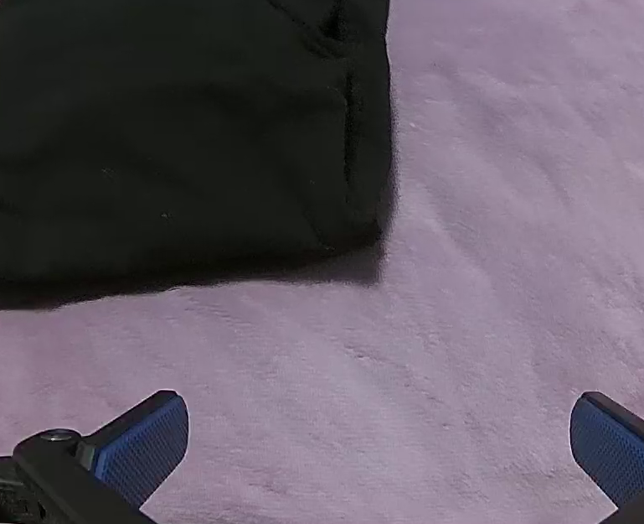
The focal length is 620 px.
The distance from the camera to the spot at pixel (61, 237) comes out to 26 cm.
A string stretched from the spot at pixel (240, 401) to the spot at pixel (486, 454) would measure 10 cm.
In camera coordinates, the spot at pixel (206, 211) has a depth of 25 cm.
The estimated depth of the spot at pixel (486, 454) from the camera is 22 cm.
